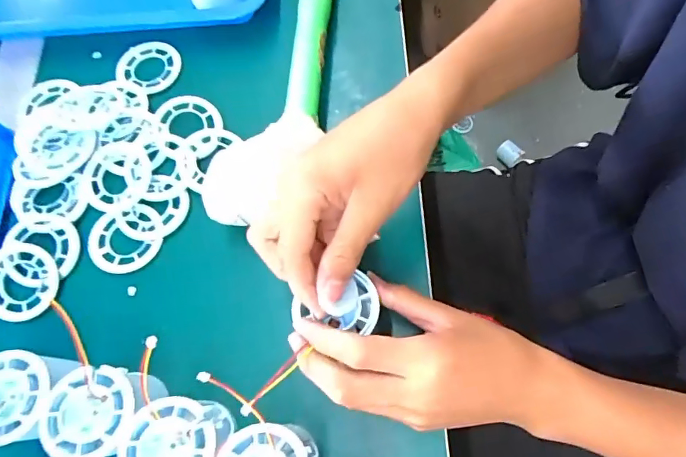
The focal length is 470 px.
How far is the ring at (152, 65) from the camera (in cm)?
43.1
